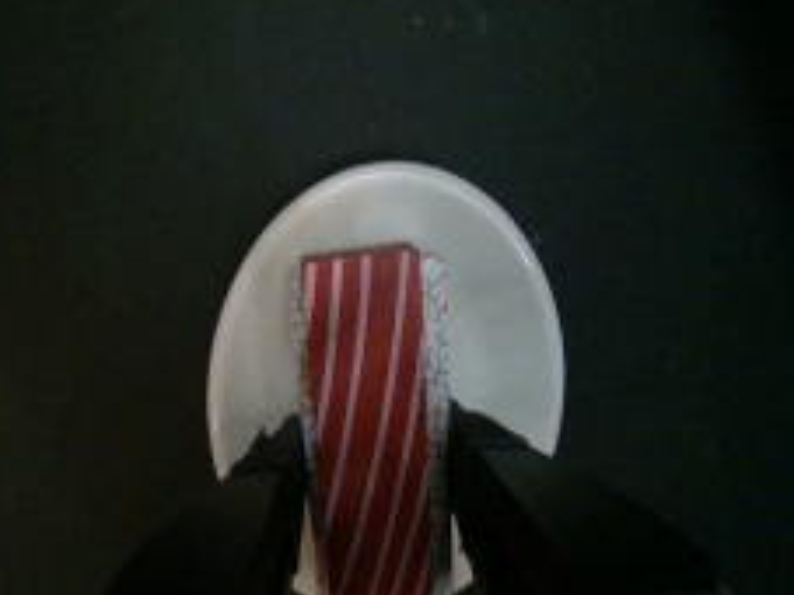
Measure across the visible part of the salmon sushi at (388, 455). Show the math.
Physical size ≈ 3.2 cm
Opposite edges: (310, 461), (446, 451)
Size in the image = √((446 − 310)² + (461 − 451)²) = 136 px
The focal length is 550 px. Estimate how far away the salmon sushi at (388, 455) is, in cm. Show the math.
Distance = focal length × physical size / size in the image = 550 × 3.2 / 136 = 12.9 cm
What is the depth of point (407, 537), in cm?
13.0
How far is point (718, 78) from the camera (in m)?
0.158
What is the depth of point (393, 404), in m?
0.123
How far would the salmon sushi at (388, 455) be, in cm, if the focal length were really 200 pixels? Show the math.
Distance = focal length × physical size / size in the image = 200 × 3.2 / 136 = 4.7 cm
